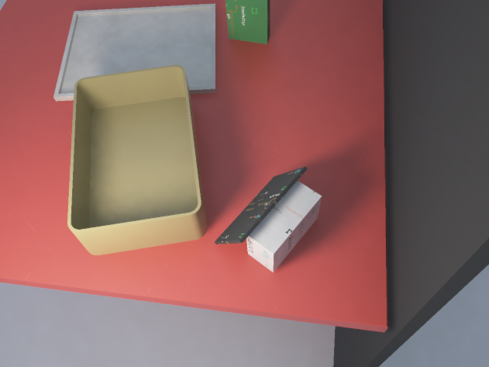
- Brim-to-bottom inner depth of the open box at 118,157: 8 cm
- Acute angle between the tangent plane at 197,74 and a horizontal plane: 0°
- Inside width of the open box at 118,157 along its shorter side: 19 cm
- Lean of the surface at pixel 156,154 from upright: 90°
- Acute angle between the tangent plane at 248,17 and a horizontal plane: 90°
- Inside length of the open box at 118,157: 30 cm
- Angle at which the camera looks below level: 59°
